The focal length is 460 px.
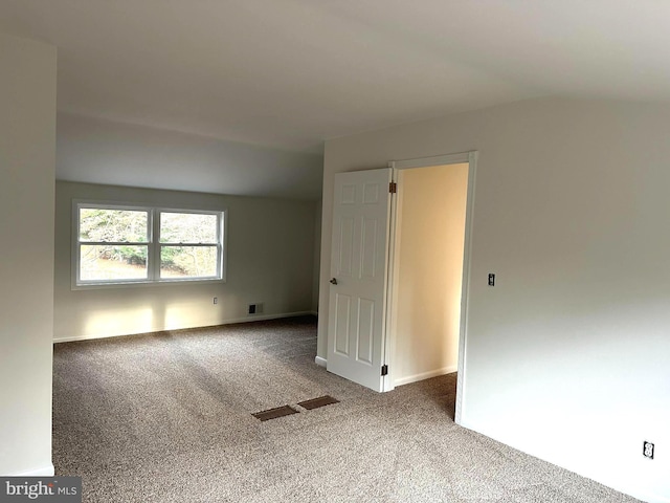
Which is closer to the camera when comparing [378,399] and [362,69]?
[362,69]

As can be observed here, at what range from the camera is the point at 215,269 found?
6773 mm

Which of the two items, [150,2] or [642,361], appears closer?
[150,2]

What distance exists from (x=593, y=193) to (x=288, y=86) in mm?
1979

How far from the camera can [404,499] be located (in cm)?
244

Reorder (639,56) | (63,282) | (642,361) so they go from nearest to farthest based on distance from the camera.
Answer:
(639,56)
(642,361)
(63,282)

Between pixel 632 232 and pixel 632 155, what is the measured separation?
16.8 inches

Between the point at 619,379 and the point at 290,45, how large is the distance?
257cm

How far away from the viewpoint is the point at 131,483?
8.15 ft

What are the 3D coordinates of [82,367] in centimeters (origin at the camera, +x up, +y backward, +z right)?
(-114, -448, -248)

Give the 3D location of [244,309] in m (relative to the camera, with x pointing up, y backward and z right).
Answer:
(-0.89, -7.00, -1.39)

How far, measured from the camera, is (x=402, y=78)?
2.68m

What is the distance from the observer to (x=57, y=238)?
17.7ft

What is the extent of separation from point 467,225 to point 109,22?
2551mm

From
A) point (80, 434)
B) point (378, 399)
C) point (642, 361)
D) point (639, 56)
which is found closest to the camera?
point (639, 56)

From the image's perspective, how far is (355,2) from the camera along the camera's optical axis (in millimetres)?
1763

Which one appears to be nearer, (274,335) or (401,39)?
(401,39)

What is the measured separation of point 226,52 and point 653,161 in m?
2.36

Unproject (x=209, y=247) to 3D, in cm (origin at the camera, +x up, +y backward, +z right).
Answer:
(5, -669, -183)

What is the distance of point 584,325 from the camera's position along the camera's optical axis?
2760 mm

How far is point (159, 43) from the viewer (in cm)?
229

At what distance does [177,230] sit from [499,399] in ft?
15.7

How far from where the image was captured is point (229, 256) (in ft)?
22.2
